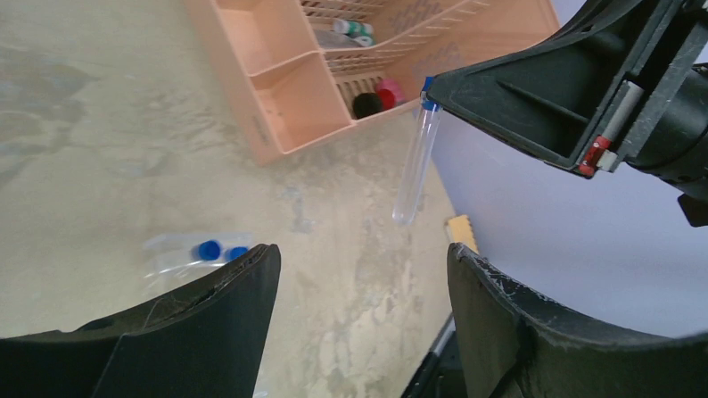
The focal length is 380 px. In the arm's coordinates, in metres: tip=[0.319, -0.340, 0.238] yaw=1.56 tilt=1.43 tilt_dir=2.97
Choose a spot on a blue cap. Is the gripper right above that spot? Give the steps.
Blue cap: at (207, 250)
Where the gripper would land: (132, 322)
Gap right in the image: about 0.002 m
Gap up in the image: about 0.034 m
Image right, in the arm's axes = (cos(yaw), sin(yaw)) = (cos(1.56), sin(1.56)) = (0.011, 1.000)
Image up, in the arm's axes = (-sin(yaw), cos(yaw)) = (-1.000, 0.011)
Move = gap right * image right + gap up * image up = 0.002 * (0.011, 1.000) + 0.034 * (-1.000, 0.011) = (-0.034, 0.002) m
New position = tip + move = (0.319, -0.340) + (-0.034, 0.002) = (0.285, -0.338) m
Length of the move = sqrt((-0.034)^2 + 0.002^2) = 0.034 m
Lined up (within 0.02 m)? 0.034 >= 0.02, so no
